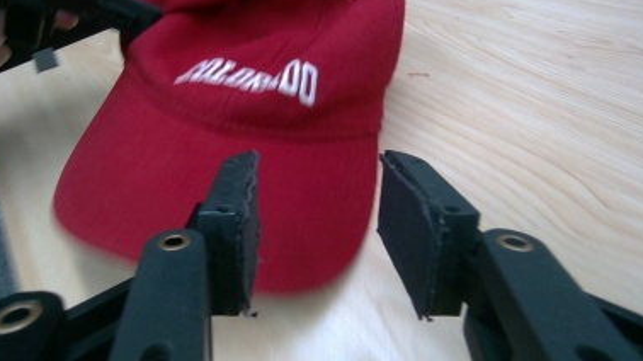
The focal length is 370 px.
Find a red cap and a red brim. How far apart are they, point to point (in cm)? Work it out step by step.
Red cap: pixel (261, 67), depth ≈ 20.1 cm
Red brim: pixel (147, 159), depth ≈ 18.3 cm
Offset in the image plane ≈ 7.5 cm
Depth offset = 20.1 − 18.3 = 1.8 cm
Total distance = √(offset in the image plane² + depth offset²) = √(7.5² + 1.8²) = 7.7 cm
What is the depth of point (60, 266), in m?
0.197
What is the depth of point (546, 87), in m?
0.250
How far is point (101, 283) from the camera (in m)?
0.187
